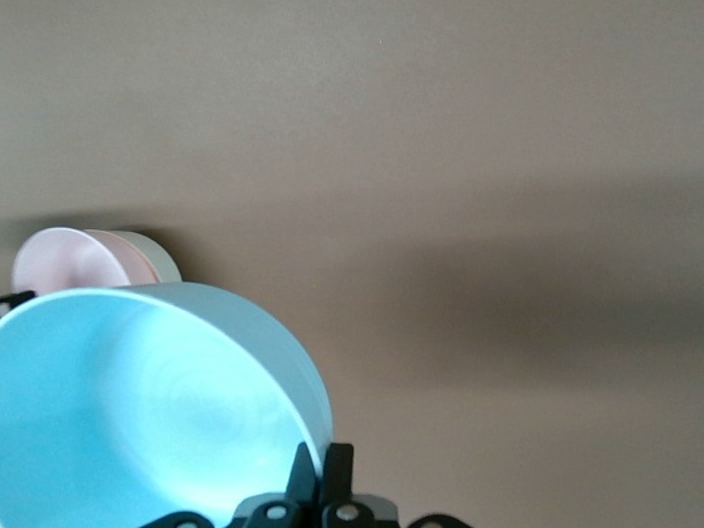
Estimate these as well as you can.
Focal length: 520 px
Can you tell how far the blue bowl @ <132, 424> is from the camera? Answer in meters. Answer in a sentence. -> The depth of the blue bowl @ <132, 424> is 0.193 meters.
How far does the spot at pixel <132, 464> lie from the point of view of this shot? Answer in meters. Answer in a sentence. -> Looking through the camera, the spot at pixel <132, 464> is about 0.193 meters away.
Relative to the spot at pixel <336, 452>, how far back does the spot at pixel <374, 227> sit? Answer in meters. Answer in a sentence. -> In this image, the spot at pixel <374, 227> is behind the spot at pixel <336, 452> by roughly 0.265 meters.
Find how much deeper the spot at pixel <556, 42> is than the spot at pixel <271, 450> in this image. Answer in meters. Answer in a sentence. -> Relative to the camera, the spot at pixel <556, 42> is deeper than the spot at pixel <271, 450> by 0.158 meters.
How far from the camera would you say the spot at pixel <632, 492> is? Answer in meters. Answer in a sentence. -> The spot at pixel <632, 492> appears at a camera distance of 0.423 meters.
For this image, determine the depth of the spot at pixel <399, 358>. Answer in meters. Answer in a sentence. -> The camera sees the spot at pixel <399, 358> at a depth of 0.438 meters.
